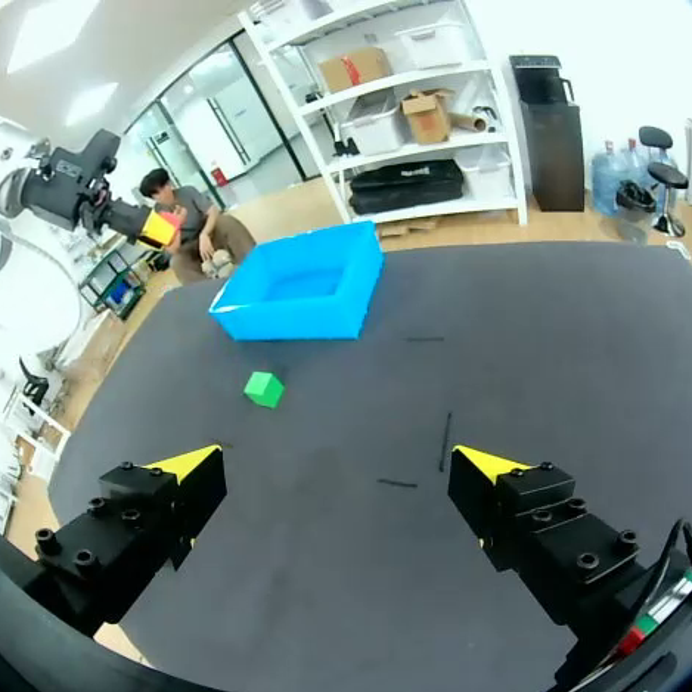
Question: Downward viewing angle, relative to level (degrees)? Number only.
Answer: 44

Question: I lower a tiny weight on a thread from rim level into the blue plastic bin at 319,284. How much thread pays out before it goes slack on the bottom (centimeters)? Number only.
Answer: 7.1

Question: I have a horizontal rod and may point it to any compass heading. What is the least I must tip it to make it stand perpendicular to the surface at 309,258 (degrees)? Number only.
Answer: 6

